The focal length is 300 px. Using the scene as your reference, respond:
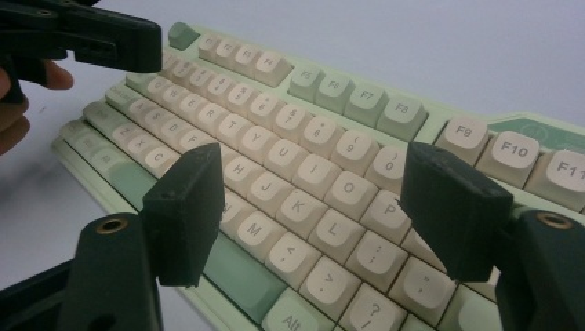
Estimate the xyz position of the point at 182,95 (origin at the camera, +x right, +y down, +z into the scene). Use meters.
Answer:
(-0.067, -0.043, 0.184)

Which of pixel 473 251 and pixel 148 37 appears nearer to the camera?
pixel 473 251

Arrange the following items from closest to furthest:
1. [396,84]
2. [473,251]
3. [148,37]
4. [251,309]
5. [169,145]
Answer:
[473,251]
[251,309]
[148,37]
[169,145]
[396,84]

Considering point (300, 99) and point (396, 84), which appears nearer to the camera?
point (300, 99)

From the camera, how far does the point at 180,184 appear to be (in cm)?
7.4

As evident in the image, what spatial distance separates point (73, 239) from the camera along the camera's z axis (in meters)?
0.177

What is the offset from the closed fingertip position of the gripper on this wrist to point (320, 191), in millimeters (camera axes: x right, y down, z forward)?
(4, 2, 18)

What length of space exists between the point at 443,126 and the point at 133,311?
0.138 metres

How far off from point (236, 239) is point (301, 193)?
0.110 ft

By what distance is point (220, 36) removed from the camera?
0.661 ft

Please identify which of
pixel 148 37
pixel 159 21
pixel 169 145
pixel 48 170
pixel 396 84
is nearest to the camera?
pixel 148 37

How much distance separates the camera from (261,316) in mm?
108

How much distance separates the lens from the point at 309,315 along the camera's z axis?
10.4 cm

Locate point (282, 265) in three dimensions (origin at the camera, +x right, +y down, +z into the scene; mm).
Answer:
(-3, 38, 114)

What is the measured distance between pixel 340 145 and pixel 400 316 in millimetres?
71

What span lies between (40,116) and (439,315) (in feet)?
1.041

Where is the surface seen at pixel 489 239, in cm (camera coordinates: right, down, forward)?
(4.5, 1.7, 6.8)

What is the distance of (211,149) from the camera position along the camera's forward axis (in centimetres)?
9.4

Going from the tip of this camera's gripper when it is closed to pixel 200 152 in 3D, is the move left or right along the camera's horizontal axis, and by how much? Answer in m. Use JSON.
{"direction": "left", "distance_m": 0.037}

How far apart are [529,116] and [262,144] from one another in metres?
0.119

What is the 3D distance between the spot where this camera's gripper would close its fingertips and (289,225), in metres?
0.024

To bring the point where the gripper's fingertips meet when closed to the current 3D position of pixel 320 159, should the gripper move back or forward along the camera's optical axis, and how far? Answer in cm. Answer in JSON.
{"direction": "forward", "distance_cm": 2.3}

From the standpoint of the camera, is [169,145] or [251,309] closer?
[251,309]

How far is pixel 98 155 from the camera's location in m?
0.172

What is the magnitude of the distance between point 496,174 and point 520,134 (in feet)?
0.058

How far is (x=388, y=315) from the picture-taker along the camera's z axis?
97 millimetres

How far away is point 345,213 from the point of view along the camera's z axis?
12.4 centimetres
